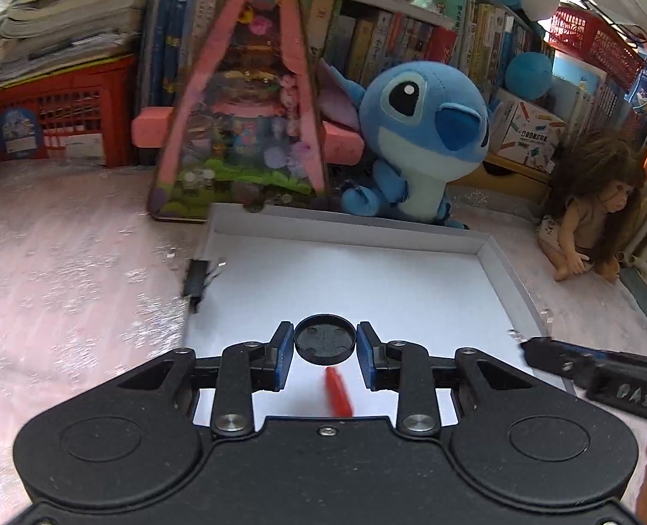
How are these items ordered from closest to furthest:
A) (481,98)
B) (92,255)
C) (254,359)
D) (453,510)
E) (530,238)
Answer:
(453,510) → (254,359) → (92,255) → (481,98) → (530,238)

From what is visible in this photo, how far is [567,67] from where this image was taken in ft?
1.185

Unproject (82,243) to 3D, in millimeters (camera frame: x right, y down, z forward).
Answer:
(-222, -15, 233)

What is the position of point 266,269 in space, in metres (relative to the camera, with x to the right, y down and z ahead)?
(-0.047, 0.006, 0.266)

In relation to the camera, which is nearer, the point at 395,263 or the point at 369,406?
the point at 369,406

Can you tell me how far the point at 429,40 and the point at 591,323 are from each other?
1.406 ft

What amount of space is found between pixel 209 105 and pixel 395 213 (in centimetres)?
20.3

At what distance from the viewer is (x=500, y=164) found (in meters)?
0.408

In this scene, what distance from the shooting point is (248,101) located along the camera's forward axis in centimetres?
23.9

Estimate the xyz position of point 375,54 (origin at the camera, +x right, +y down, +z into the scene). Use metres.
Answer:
(0.063, -0.254, 0.328)

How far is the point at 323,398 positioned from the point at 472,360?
133 millimetres

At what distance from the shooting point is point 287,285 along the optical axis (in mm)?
259

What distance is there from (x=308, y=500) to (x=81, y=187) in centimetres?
37.8

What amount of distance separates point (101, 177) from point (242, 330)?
258 millimetres

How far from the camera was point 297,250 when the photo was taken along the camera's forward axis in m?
0.290

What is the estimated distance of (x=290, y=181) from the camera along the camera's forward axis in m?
0.289

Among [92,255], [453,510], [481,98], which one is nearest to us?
[453,510]

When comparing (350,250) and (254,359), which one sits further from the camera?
(350,250)

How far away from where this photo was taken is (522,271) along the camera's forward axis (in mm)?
358

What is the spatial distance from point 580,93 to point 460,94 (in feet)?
1.068

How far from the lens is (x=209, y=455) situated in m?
0.051

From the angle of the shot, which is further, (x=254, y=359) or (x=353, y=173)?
(x=353, y=173)

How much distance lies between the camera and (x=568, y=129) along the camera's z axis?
376 millimetres
